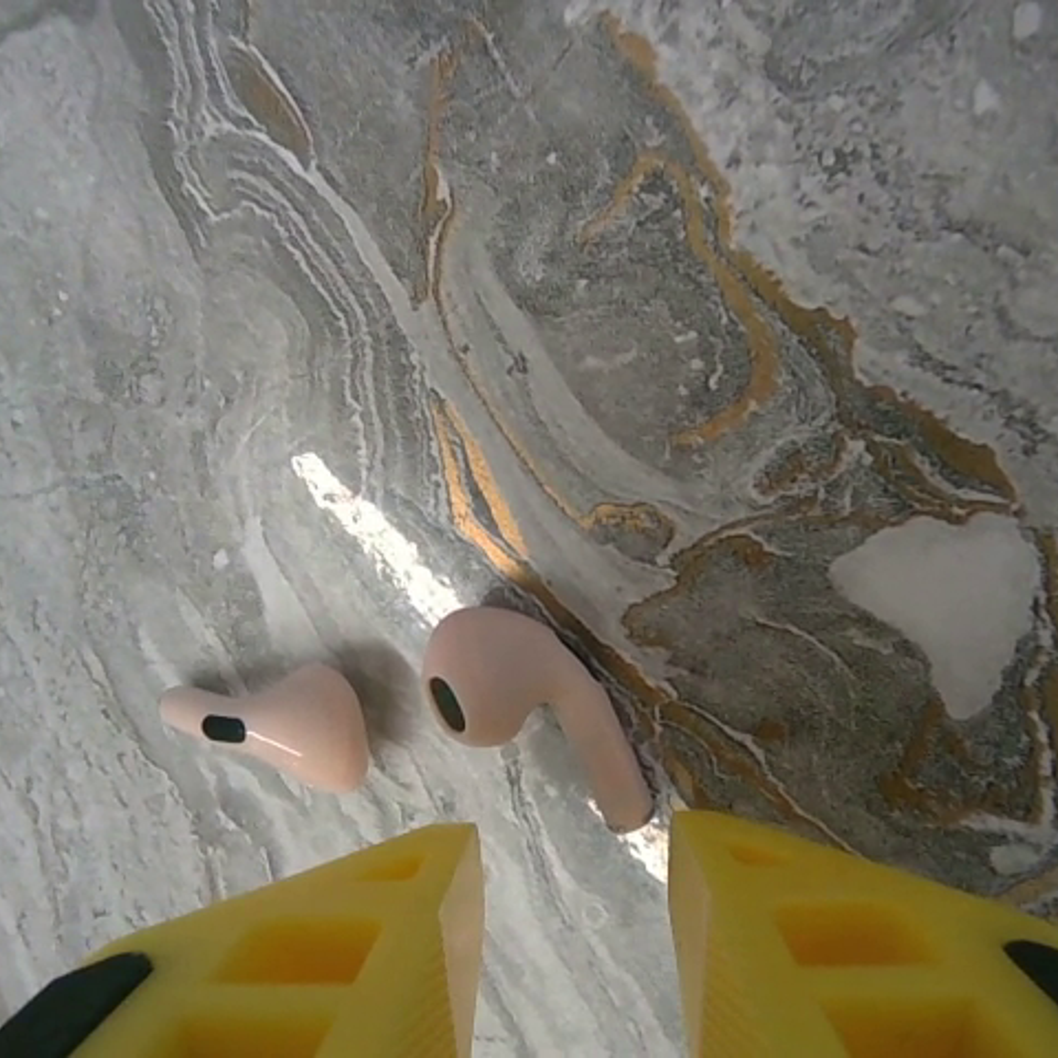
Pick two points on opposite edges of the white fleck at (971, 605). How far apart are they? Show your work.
Actual size ≈ 1.7 cm
Endpoints: (898, 525), (1012, 650)
Size in the image = √((1012 − 898)² + (650 − 525)²) = 169 px
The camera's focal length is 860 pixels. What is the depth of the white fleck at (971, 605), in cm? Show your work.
Depth = focal length × actual size / size in the image = 860 × 1.7 / 169 = 8.7 cm
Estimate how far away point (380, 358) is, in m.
0.102
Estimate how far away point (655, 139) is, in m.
0.088
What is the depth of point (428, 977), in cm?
6.5
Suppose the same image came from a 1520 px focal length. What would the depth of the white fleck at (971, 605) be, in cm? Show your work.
Depth = focal length × actual size / size in the image = 1520 × 1.7 / 169 = 15.3 cm
